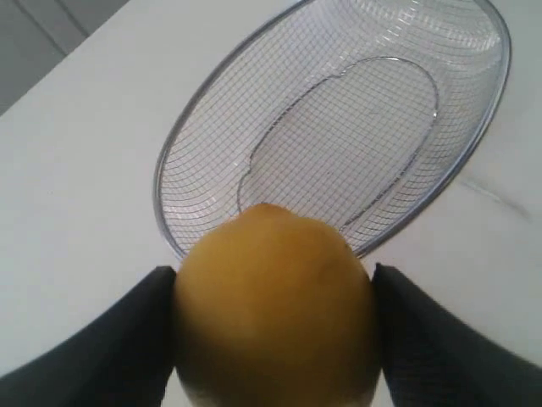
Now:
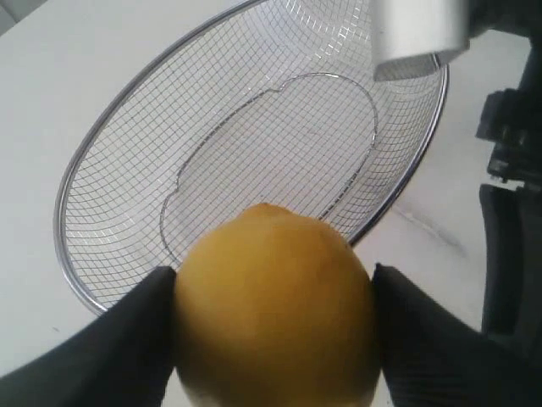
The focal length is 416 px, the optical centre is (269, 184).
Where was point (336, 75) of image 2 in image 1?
[396, 58]
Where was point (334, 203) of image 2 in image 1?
[399, 176]
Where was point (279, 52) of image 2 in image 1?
[340, 40]
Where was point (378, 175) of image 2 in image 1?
[441, 148]
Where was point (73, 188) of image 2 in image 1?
[165, 171]
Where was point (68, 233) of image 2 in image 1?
[164, 208]
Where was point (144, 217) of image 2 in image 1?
[223, 195]
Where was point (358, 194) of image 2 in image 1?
[423, 166]
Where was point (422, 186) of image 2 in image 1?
[485, 157]
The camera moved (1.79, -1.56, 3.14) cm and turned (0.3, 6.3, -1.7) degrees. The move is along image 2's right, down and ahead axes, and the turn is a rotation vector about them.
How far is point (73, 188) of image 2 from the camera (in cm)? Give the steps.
In image 1: (165, 171)
Lens distortion: small
With the camera's turn undone = (165, 171) rotated by (-0.3, -6.3, 1.7) degrees = (115, 169)
Disparity in x = 115 - 73 = 42 px
Pixels from centre = 115 - 269 = -154 px
Depth = (focal length · move right - pixels from centre · move ahead) / disparity = (416 · 1.79 - (-154) · 3.14) / 42 = (744.64 - (-483.56)) / 42 = 1228.2 / 42 = 29.2 cm
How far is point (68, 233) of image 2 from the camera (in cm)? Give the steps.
In image 1: (164, 208)
Lens distortion: small
With the camera's turn undone = (164, 208) rotated by (-0.3, -6.3, 1.7) degrees = (113, 207)
Disparity in x = 113 - 68 = 45 px
Pixels from centre = 113 - 269 = -156 px
Depth = (focal length · move right - pixels from centre · move ahead) / disparity = (416 · 1.79 - (-156) · 3.14) / 45 = (744.64 - (-489.84)) / 45 = 1234.48 / 45 = 27.4 cm
